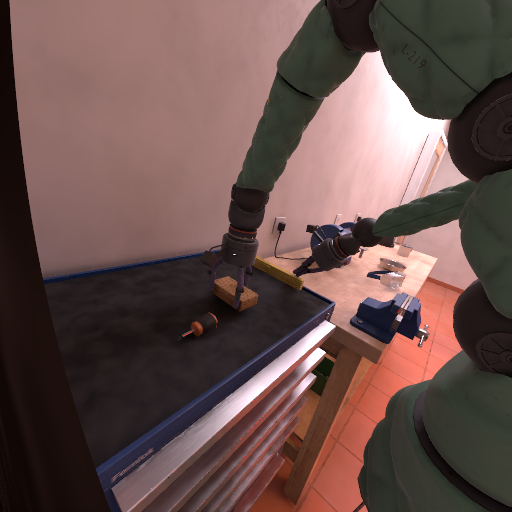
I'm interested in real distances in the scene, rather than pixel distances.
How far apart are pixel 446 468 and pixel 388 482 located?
148 mm

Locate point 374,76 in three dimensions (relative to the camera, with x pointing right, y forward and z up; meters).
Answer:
(0.656, 1.423, 0.994)

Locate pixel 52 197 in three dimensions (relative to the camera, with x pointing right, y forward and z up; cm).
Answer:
(-42.7, 53.9, 12.3)

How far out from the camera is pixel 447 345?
8.493ft

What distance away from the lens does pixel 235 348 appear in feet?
1.659

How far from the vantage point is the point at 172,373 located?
420 mm

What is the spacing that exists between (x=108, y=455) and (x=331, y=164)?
1479mm

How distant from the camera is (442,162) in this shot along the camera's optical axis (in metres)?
4.129

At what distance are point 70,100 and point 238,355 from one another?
593 millimetres

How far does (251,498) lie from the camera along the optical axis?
79.3 cm

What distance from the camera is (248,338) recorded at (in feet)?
1.778

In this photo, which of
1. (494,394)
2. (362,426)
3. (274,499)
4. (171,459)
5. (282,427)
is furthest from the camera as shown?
(362,426)

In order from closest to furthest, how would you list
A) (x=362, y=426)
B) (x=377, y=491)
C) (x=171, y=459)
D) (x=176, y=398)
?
(x=171, y=459)
(x=176, y=398)
(x=377, y=491)
(x=362, y=426)

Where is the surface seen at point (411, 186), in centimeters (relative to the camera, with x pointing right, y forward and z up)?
(188.3, 311.0, 84.1)

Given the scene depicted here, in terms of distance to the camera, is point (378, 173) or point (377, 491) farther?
point (378, 173)

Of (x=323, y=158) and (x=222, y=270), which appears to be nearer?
(x=222, y=270)

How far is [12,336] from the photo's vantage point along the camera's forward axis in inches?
1.13

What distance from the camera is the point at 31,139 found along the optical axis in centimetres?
48.1

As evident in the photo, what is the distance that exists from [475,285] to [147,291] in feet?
2.004

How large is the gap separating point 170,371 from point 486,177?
0.465 m

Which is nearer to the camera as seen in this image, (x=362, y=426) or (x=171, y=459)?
(x=171, y=459)

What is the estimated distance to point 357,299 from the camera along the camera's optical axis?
1033 mm

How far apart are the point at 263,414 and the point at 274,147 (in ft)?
1.672
